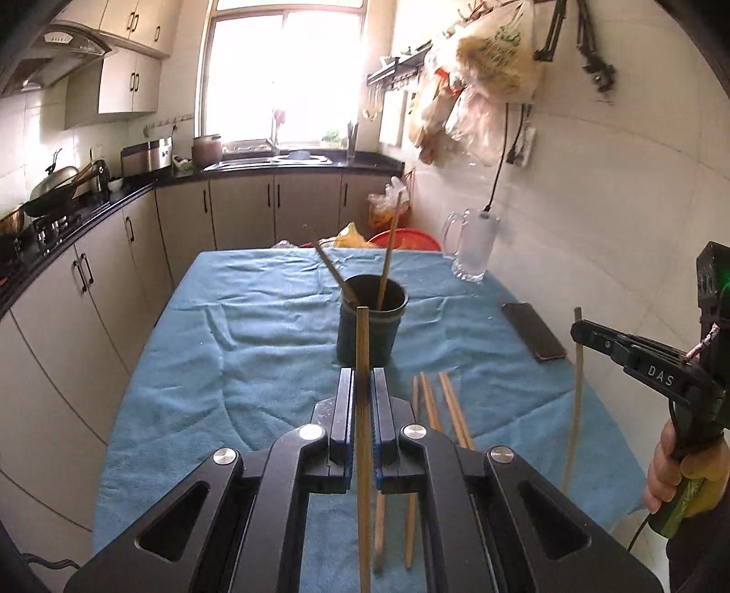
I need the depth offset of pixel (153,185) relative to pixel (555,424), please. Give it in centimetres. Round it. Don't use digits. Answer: Eighty-three centimetres
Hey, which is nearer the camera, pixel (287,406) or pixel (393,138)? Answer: Pixel (287,406)
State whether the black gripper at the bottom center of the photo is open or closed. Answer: The gripper is closed around a thin wooden stick.
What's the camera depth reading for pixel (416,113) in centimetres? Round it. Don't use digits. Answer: One hundred centimetres
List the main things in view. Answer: Blue tablecloth, wooden sticks, dark cup, clear mug, phone, cabinets, sink, window, plastic bags, grippers, a hand
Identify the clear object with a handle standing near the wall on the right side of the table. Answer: It is a clear mug or pitcher.
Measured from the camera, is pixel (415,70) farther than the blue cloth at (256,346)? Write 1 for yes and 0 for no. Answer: 1
